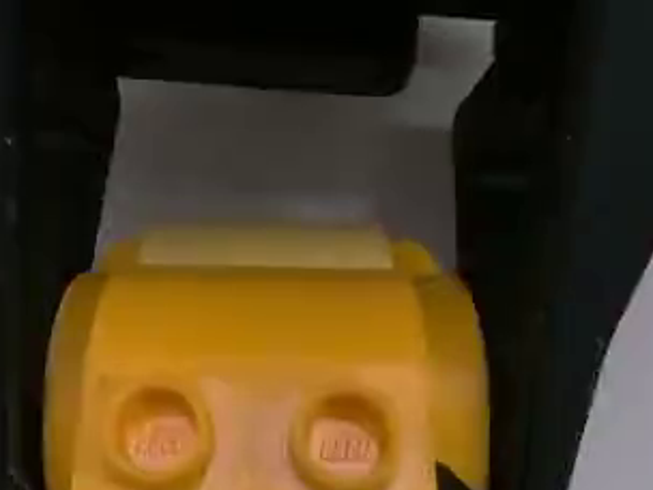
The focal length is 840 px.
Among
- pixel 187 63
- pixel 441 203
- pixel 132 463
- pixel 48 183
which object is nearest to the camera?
pixel 132 463

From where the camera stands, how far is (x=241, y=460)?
0.078m

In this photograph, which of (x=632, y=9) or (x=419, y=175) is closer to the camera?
(x=632, y=9)

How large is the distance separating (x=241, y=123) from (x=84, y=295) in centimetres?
7.9

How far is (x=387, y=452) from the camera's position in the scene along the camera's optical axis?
0.079 m

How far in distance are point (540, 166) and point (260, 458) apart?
46 mm

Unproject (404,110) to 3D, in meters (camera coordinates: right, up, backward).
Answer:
(0.015, 0.026, -0.165)

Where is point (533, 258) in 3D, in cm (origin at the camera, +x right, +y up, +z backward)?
(2.3, -0.1, -9.7)

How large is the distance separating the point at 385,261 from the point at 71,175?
1.61 inches

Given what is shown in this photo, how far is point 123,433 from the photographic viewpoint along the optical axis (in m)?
0.079

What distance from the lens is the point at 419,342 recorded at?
85mm

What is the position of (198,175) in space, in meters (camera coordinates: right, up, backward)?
(-0.024, 0.013, -0.157)

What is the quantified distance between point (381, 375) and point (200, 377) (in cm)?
1.7

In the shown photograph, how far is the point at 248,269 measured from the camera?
9.4 cm

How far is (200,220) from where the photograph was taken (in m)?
0.154

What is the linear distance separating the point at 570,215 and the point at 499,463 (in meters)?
0.030

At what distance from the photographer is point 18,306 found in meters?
0.093

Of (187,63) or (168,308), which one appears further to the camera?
(187,63)

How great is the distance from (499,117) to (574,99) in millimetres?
32

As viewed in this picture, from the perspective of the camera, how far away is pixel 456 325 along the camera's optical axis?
0.315ft

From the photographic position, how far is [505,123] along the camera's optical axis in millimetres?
122

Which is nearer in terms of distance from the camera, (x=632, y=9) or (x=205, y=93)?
(x=632, y=9)

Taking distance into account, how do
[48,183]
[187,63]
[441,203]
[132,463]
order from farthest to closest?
[441,203] → [187,63] → [48,183] → [132,463]
